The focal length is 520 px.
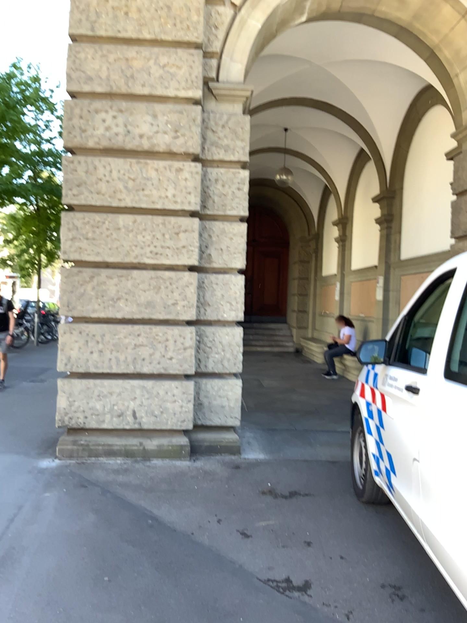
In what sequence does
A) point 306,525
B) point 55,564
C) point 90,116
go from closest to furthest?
point 55,564, point 306,525, point 90,116

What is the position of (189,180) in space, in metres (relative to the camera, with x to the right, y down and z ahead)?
(-0.42, -1.21, 4.87)

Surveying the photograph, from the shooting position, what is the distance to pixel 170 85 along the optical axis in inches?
187

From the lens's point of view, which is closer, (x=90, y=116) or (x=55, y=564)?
(x=55, y=564)

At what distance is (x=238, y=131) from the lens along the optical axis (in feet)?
16.3

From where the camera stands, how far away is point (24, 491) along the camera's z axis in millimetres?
3912

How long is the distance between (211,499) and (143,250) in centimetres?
224

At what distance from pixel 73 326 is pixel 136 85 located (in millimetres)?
2250

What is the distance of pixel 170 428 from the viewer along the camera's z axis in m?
4.88

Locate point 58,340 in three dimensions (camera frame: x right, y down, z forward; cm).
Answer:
(-162, 28, 480)

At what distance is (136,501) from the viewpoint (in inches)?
151

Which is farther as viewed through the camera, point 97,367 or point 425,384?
point 97,367

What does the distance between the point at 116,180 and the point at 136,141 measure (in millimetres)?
397

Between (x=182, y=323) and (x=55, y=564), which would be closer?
(x=55, y=564)

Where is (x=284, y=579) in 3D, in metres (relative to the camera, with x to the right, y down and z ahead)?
(0.27, 1.46, 2.84)

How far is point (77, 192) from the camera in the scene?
4.73m

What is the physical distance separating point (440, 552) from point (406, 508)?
1.79 feet

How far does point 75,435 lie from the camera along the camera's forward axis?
4852mm

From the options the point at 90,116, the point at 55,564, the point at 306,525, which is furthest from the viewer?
the point at 90,116

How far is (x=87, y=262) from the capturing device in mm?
4758

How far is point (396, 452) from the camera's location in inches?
120

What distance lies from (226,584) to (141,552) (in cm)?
59

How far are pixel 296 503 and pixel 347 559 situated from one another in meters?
0.87
